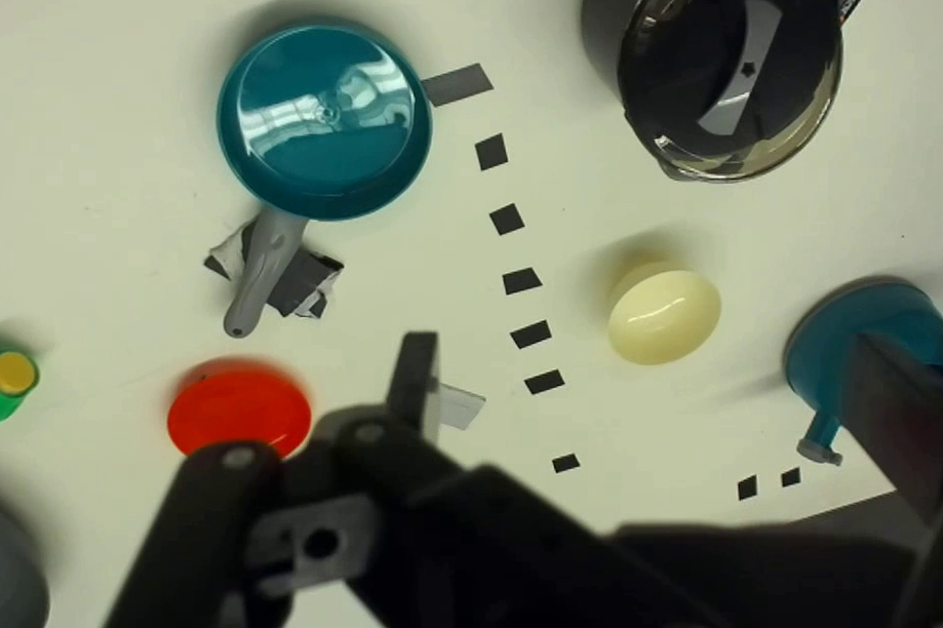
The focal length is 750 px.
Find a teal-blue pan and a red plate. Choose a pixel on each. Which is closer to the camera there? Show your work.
Teal-blue pan: pixel (325, 119), depth ≈ 42.4 cm
Red plate: pixel (238, 406), depth ≈ 51.7 cm
Compare the depths: 42.4 < 51.7
Closer: teal-blue pan
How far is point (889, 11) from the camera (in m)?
0.454
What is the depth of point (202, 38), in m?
0.393
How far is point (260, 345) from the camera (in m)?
0.508
